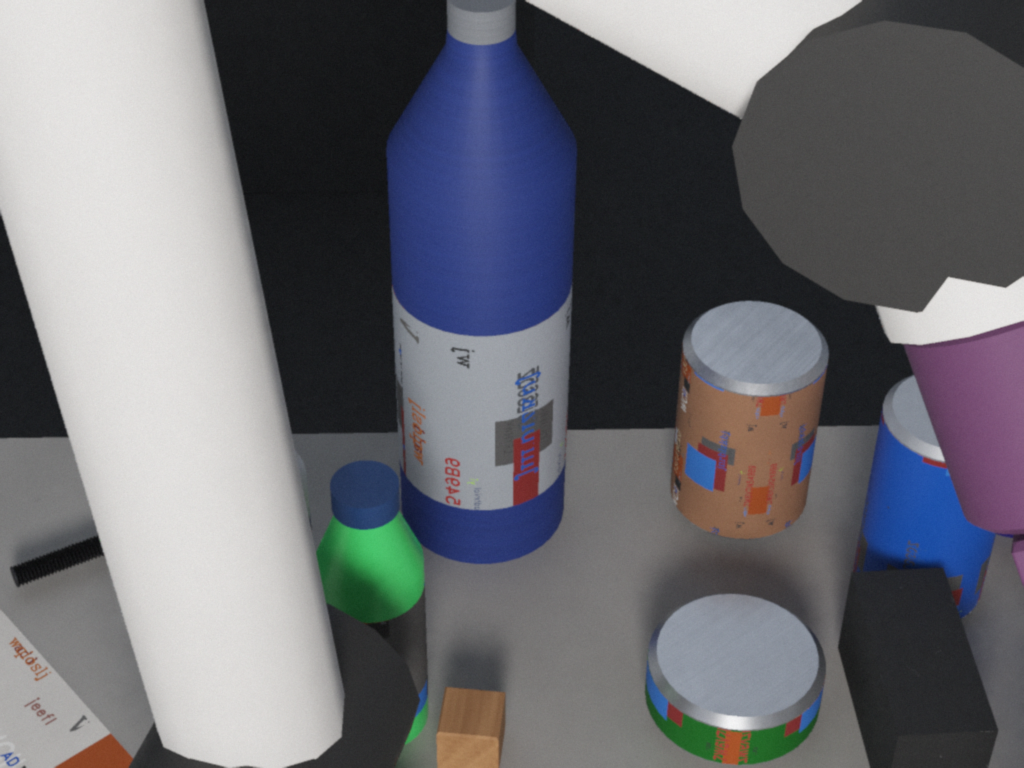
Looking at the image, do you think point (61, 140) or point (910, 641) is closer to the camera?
point (61, 140)

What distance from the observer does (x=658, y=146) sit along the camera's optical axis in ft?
8.711

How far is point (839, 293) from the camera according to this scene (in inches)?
21.99

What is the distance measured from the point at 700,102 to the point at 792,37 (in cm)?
225.9

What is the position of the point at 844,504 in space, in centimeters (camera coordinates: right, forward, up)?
(18.1, 102.9, -6.6)

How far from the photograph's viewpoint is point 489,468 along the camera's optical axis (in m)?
0.948

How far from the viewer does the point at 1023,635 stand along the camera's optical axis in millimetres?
959

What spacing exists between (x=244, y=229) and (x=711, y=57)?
0.534 ft

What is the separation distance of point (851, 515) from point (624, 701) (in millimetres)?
182

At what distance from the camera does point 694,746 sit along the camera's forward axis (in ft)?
2.921

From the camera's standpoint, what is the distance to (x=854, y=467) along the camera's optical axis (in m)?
1.051

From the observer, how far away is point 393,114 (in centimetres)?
248.1

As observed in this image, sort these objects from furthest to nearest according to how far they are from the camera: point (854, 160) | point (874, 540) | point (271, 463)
point (874, 540)
point (271, 463)
point (854, 160)

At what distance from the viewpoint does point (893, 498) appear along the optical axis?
0.916 meters

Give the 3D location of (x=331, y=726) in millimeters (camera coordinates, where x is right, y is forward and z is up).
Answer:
(-69, 724, -131)

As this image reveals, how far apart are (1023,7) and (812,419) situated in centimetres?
46.6

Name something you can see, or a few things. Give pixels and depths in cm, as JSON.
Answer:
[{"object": "can", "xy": [747, 419], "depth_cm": 94.7}, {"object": "bottle", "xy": [482, 294], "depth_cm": 87.5}]

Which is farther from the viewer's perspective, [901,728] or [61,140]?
[901,728]
